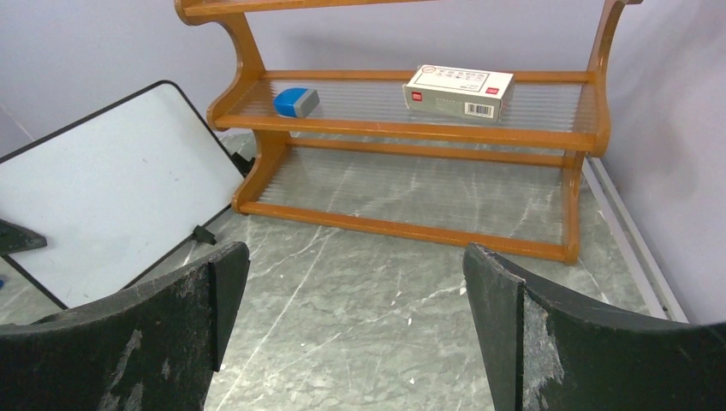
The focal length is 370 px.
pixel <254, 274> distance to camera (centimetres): 52.2
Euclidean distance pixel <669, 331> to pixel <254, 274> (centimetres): 52.2
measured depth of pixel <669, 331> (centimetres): 4.6
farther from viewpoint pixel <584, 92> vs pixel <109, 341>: pixel <584, 92>
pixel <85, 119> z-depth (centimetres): 53.1
